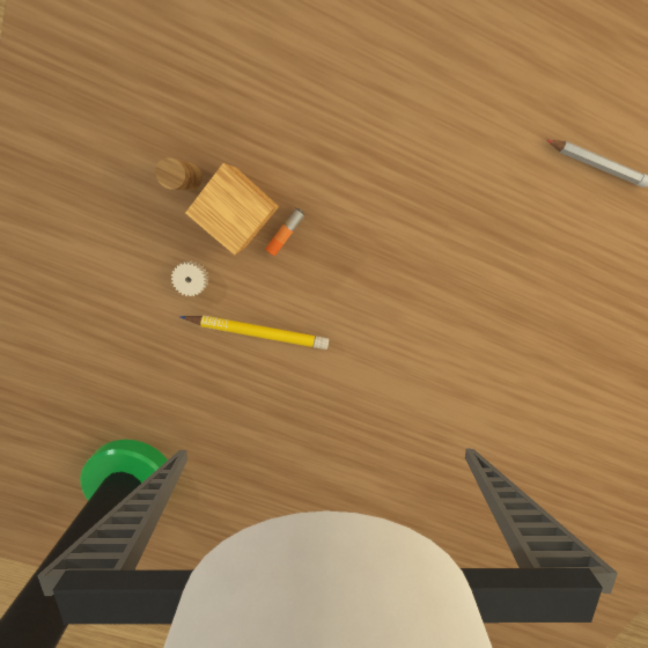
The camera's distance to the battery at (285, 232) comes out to 32.9 centimeters.
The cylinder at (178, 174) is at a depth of 28.3 centimeters.
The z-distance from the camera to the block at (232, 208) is 28.8 centimeters.
